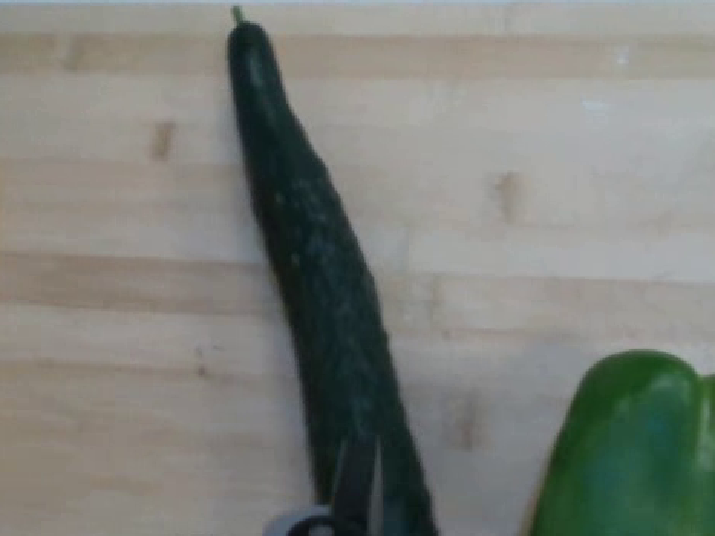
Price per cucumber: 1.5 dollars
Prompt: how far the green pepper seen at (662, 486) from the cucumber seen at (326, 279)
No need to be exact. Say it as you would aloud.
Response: thirteen centimetres

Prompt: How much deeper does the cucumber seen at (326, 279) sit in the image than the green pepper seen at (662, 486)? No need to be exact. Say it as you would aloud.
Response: seven centimetres

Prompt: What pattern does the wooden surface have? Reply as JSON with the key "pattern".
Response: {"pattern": "lighter and darker horizontal bands"}

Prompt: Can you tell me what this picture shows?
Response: A long dark cucumber and part of a bell pepper lie on a pale wooden surface, with part of a gripper at the bottom edge.

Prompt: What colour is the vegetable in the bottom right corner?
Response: Green

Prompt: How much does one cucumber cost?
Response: 1.5 dollars

